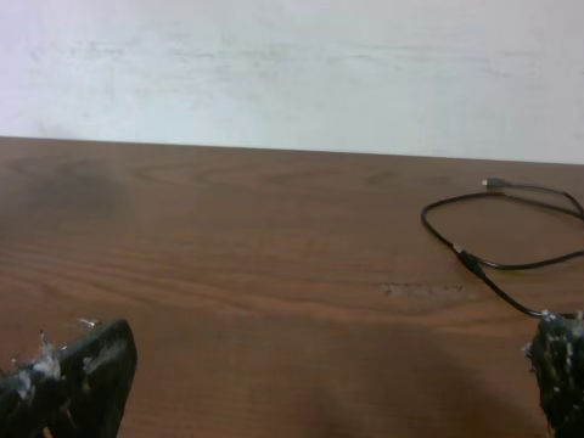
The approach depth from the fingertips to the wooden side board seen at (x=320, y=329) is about 180 mm.
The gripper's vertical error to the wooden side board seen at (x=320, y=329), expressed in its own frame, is 143 mm down.
